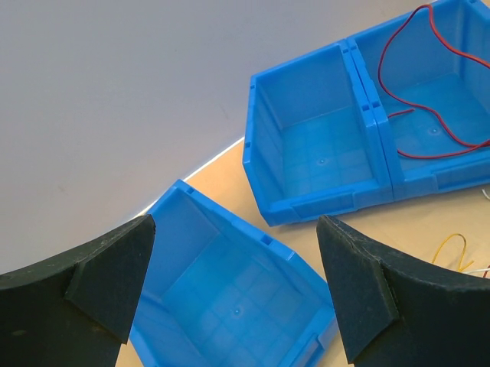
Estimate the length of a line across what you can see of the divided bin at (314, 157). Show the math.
True span ≈ 14.8 cm
Edges: (243, 152), (374, 119)
Span in pixels = sqrt((374 - 243)^2 + (152 - 119)^2) = 135 px
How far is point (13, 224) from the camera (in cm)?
49.1
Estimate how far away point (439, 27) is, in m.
0.40
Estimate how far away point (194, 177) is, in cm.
57.5
